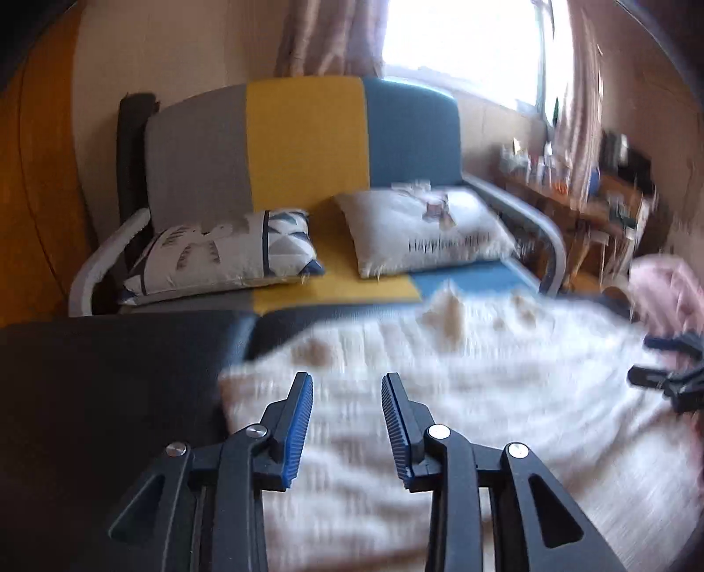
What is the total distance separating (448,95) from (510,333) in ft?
3.307

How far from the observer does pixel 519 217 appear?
666 mm

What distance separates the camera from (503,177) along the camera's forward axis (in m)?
1.076

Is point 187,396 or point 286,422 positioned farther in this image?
point 187,396

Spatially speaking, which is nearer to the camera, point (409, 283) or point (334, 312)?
point (334, 312)

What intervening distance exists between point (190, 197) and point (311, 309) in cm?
72.1

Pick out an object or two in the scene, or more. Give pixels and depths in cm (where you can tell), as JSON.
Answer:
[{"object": "white knit sweater", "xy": [462, 396], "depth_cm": 16.1}, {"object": "pink garment", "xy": [660, 286]}]

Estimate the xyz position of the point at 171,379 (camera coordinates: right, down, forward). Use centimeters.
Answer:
(-15.9, 6.5, 20.3)

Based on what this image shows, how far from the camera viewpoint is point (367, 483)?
0.122 m

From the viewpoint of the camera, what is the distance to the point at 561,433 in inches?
5.18

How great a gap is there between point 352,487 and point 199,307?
0.561 metres

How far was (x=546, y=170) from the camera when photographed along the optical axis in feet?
2.992

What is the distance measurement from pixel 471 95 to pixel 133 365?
5.063ft

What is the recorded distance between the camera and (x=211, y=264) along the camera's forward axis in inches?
21.69

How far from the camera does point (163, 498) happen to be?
0.143 feet

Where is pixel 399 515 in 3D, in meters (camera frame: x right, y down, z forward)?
(0.027, 0.107, 0.107)

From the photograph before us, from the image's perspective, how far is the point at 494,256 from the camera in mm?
736

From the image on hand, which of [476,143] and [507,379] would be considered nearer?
[507,379]
